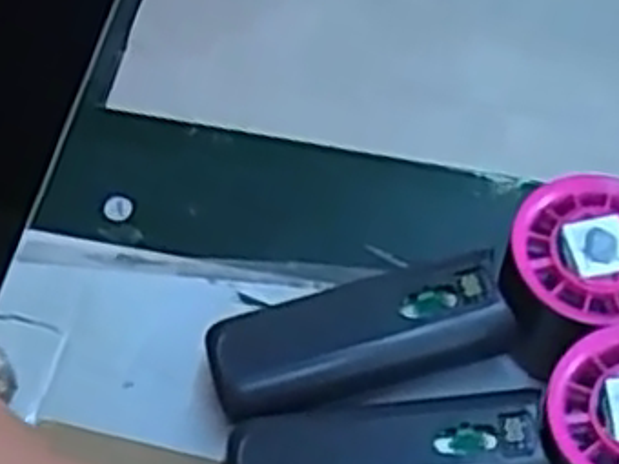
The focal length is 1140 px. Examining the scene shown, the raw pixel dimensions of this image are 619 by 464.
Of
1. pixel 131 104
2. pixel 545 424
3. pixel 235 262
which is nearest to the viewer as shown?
pixel 545 424

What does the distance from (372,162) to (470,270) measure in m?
0.092

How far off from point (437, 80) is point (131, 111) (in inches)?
4.91

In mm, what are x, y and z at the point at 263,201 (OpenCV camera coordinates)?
(-18, -12, 440)

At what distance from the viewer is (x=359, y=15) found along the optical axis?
0.495 metres

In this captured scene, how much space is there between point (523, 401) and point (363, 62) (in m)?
0.181

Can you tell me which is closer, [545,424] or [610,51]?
[545,424]

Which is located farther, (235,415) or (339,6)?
(339,6)

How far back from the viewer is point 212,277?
42.2 centimetres

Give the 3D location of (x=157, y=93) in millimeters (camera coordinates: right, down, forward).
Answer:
(-61, -55, 467)

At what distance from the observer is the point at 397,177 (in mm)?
451

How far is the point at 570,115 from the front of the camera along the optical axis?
0.470 metres

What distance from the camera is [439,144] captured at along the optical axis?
45.6 centimetres

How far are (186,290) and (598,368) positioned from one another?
0.154 metres

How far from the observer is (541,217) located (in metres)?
0.379

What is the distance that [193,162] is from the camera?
1.485 ft

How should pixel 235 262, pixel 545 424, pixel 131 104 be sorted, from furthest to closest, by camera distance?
pixel 131 104, pixel 235 262, pixel 545 424

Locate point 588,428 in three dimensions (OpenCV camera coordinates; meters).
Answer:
(0.085, 0.060, 0.340)

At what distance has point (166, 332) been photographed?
408 millimetres

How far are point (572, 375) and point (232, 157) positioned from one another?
6.73 inches

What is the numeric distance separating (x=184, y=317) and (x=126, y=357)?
0.026 m

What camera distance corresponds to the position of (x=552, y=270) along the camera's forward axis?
36.7 centimetres

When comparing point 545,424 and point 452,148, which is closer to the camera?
point 545,424
